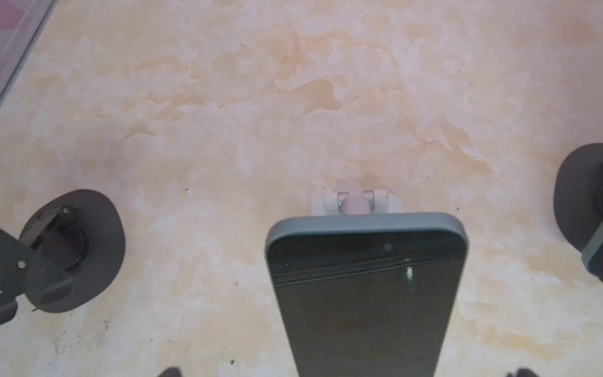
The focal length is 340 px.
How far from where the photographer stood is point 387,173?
25.1 centimetres

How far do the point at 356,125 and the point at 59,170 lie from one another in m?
0.24

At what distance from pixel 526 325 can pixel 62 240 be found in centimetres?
33.6

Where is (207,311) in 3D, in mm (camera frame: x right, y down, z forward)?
(-64, 82, 250)

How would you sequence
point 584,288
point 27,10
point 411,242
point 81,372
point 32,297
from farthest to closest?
point 27,10
point 81,372
point 32,297
point 584,288
point 411,242

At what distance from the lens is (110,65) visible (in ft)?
1.05

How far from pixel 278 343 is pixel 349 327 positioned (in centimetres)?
10.7

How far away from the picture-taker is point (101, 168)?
29.6 cm

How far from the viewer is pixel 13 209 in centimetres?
30.1

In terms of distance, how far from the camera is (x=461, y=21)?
27.1cm

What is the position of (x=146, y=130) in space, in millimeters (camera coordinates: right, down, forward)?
(-124, -44, 298)

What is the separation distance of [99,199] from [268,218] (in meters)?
0.14

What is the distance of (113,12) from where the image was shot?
337mm

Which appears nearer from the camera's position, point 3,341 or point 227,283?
point 227,283

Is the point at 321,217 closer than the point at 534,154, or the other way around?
the point at 321,217

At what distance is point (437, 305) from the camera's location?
5.07 inches

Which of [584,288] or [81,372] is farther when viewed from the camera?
[81,372]

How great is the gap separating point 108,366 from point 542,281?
30.6 cm

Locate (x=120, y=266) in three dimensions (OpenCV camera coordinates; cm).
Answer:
(-13.2, 5.4, 27.1)

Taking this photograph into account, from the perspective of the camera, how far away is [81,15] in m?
0.34

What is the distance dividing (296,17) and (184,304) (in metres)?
0.23

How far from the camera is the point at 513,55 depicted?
10.05 inches

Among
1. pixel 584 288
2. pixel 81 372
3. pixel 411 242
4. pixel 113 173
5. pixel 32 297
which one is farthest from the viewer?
pixel 113 173
